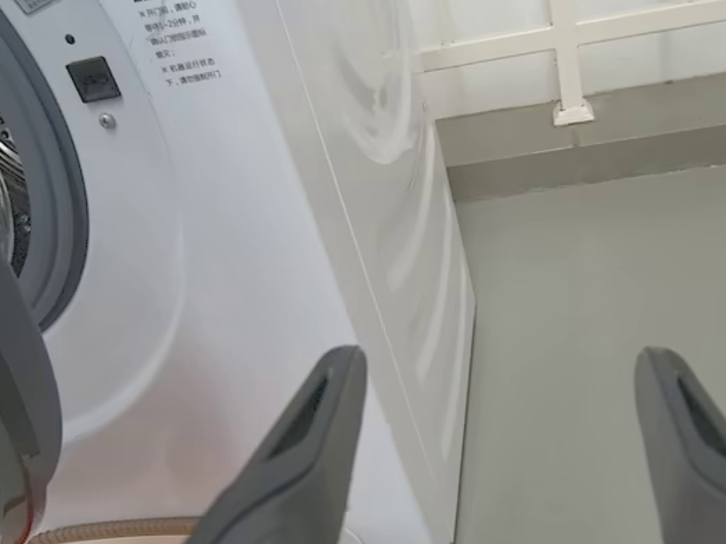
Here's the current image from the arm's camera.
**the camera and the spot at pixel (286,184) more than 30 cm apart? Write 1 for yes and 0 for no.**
1

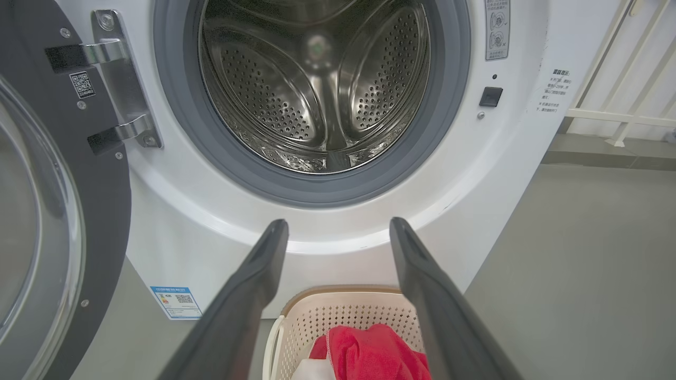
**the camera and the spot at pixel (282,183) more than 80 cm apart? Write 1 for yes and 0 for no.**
0

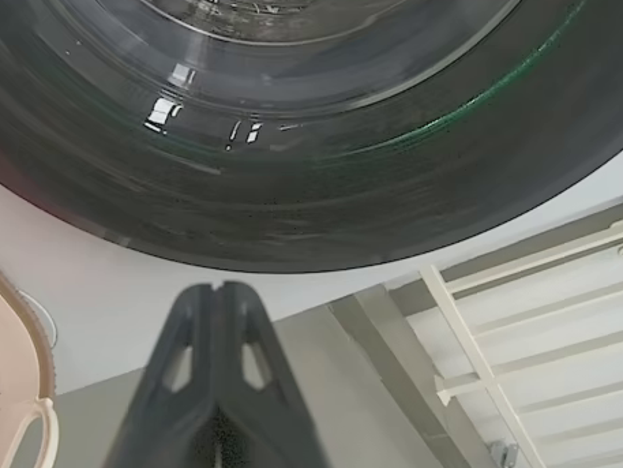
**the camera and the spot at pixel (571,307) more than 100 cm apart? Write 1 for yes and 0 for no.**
1

